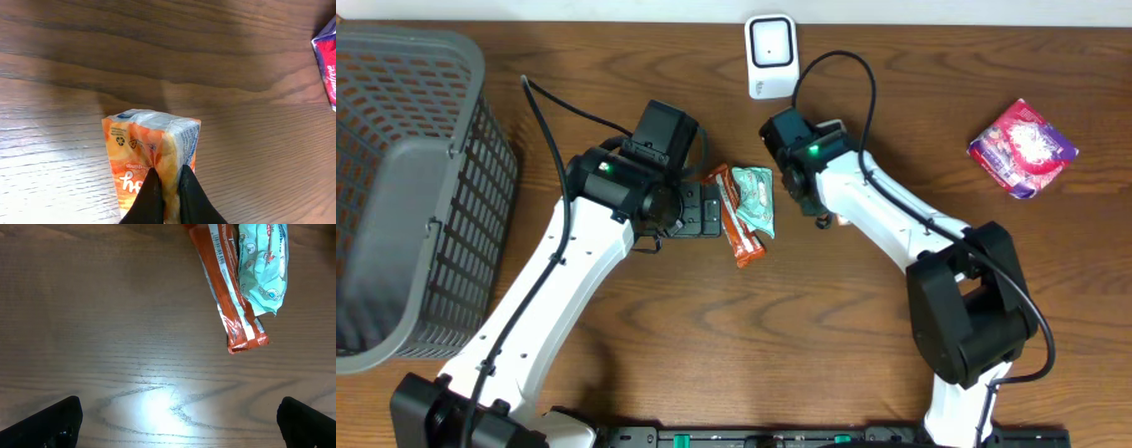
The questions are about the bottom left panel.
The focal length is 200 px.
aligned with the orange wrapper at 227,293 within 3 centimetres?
no

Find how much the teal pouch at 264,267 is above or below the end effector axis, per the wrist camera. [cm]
up 4.4

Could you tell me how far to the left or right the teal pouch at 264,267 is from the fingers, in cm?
right 9.0

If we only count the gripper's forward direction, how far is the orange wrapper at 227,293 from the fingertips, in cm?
15.7

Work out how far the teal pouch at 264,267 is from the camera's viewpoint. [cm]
21.1

